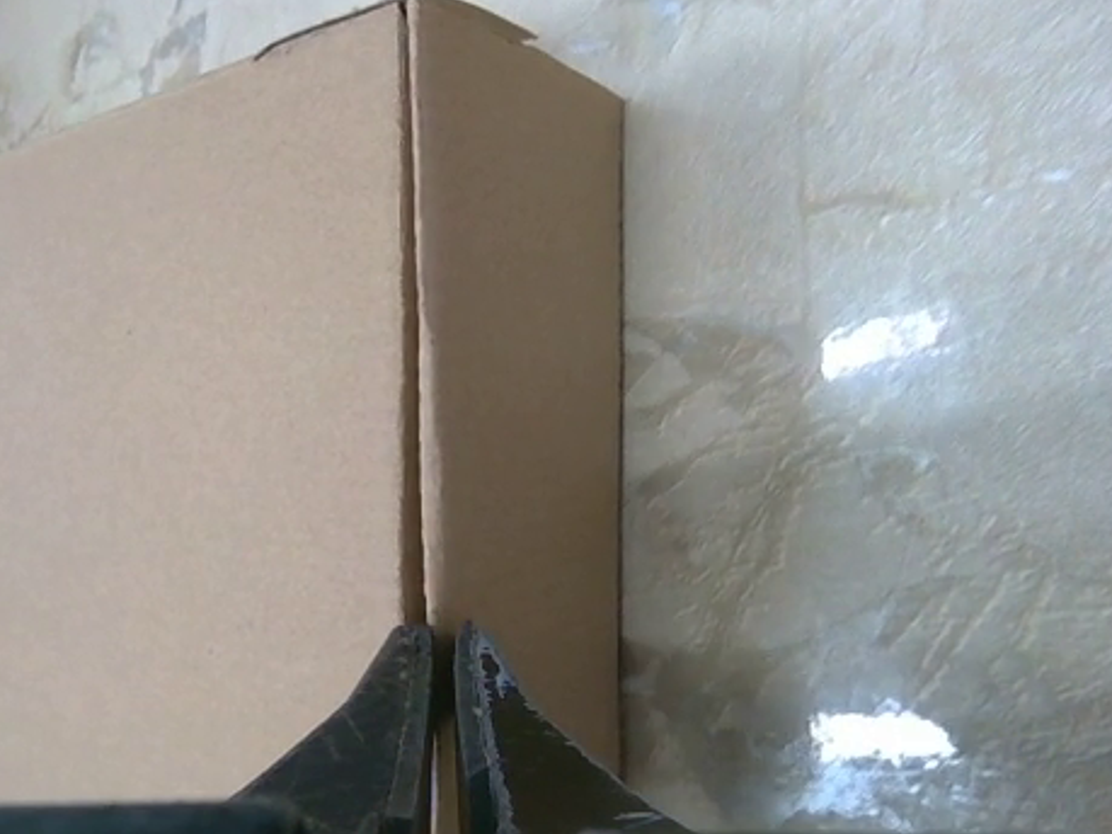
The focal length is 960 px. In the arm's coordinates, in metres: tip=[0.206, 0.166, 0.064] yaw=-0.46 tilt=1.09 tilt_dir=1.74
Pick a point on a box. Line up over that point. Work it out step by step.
Box: at (211, 386)
Where the gripper would land: (666, 609)
Error right in the image ≈ -0.051 m
Error up in the image ≈ 0.043 m
Image right, in the arm's axes = (cos(yaw), sin(yaw)) = (cos(-0.46), sin(-0.46)) = (0.896, -0.444)
Image up, in the arm's axes = (-sin(yaw), cos(yaw)) = (0.444, 0.896)
Move = error right × image right + error up × image up = -0.051 × (0.896, -0.444) + 0.043 × (0.444, 0.896) = (-0.027, 0.061) m
New position = tip + move = (0.206, 0.166) + (-0.027, 0.061) = (0.179, 0.227) m
Length of the move = √((-0.027)² + 0.061²) = 0.067 m
Lined up already (within 0.02 m)? 0.067 ≥ 0.02, so no
